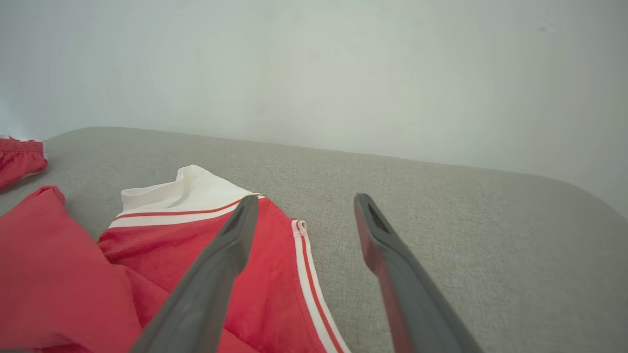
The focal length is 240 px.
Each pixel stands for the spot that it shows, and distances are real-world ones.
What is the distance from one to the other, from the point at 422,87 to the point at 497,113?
15.3cm

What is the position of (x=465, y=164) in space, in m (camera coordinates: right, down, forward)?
(0.330, -0.067, 0.522)

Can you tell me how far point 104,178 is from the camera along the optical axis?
0.325 meters

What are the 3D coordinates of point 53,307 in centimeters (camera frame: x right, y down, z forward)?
(-17.0, 7.3, 14.7)

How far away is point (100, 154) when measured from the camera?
387 mm

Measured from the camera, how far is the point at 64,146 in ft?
1.426

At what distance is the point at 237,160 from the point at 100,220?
0.601ft

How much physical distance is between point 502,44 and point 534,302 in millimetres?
428

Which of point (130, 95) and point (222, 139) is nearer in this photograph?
point (222, 139)

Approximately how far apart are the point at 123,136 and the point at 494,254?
622 millimetres

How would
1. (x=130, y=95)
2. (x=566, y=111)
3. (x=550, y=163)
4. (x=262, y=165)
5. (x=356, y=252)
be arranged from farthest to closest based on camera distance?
(x=130, y=95)
(x=550, y=163)
(x=566, y=111)
(x=262, y=165)
(x=356, y=252)

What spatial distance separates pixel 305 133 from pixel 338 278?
429 mm

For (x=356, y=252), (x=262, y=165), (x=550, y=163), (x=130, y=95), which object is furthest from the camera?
(x=130, y=95)

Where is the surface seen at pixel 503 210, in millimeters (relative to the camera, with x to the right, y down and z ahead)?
(231, 18, 289)

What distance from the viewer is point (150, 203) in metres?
0.252

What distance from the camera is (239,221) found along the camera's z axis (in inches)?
3.64

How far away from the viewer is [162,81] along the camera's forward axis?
58.4cm

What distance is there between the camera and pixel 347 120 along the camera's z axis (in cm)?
53.4

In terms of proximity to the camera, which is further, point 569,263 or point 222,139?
point 222,139

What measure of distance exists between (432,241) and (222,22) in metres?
0.564

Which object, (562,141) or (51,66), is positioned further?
(51,66)

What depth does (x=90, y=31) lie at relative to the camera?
0.556 metres

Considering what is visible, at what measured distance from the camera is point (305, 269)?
0.682 feet
